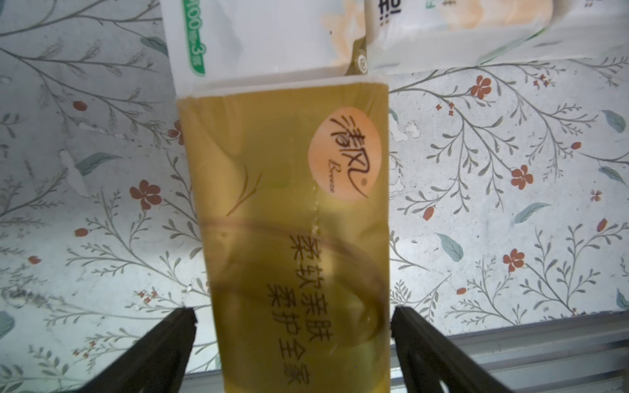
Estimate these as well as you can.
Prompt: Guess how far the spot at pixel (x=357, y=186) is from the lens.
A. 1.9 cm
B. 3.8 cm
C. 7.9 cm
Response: C

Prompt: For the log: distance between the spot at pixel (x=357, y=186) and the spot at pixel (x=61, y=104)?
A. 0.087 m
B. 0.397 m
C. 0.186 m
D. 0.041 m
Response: C

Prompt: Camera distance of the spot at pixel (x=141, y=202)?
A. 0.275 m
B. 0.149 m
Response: B

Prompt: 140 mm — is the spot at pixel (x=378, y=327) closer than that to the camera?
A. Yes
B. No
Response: A

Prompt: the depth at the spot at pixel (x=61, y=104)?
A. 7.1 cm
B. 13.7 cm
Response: B

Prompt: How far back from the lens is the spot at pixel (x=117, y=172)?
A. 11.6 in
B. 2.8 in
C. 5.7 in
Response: C

